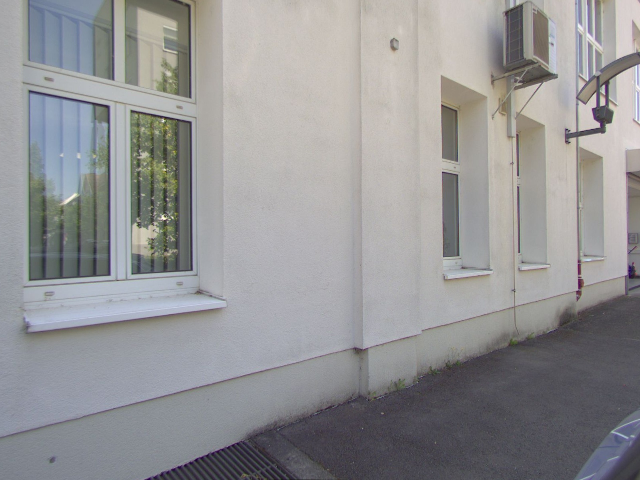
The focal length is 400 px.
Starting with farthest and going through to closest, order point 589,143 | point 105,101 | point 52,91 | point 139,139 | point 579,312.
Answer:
point 589,143
point 579,312
point 139,139
point 105,101
point 52,91

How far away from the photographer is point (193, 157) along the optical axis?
121 inches

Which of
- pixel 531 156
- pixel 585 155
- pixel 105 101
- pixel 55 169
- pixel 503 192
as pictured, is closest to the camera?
pixel 105 101

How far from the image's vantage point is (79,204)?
2.92 m

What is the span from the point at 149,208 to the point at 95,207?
1.75ft

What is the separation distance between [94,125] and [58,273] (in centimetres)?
109

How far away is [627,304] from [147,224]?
10226 mm

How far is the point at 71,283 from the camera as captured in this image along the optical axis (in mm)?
2477

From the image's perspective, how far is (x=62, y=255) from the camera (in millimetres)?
2868

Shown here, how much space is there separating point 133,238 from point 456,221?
4.43 metres

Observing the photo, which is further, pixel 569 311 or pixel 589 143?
pixel 589 143

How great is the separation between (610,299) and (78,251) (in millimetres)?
11068

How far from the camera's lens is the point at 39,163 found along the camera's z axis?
2797 millimetres

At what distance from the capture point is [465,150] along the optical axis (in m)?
5.66

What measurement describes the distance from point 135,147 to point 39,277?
1318 mm

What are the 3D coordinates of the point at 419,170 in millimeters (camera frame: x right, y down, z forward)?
(1079, -727, 4362)

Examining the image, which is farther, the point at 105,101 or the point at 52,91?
the point at 105,101

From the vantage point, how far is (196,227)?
305 cm

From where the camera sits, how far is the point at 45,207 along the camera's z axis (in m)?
2.77

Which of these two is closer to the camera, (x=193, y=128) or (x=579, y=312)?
(x=193, y=128)

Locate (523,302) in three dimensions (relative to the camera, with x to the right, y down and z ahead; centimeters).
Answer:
(302, 89, 605)

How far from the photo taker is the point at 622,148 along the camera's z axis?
10.4 m

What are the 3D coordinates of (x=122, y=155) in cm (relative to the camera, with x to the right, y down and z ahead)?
(-159, -66, 313)
